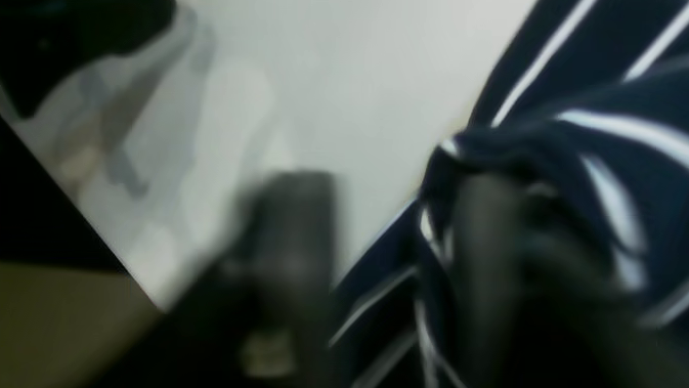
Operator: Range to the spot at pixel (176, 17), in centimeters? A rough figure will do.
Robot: ~33 centimeters
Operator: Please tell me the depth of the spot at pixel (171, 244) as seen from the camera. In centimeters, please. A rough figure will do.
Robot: ~33 centimeters
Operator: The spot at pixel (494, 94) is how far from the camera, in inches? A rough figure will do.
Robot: ~9 inches
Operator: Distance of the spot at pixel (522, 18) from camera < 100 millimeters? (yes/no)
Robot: No
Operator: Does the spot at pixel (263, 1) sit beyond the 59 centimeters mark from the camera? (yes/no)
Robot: No
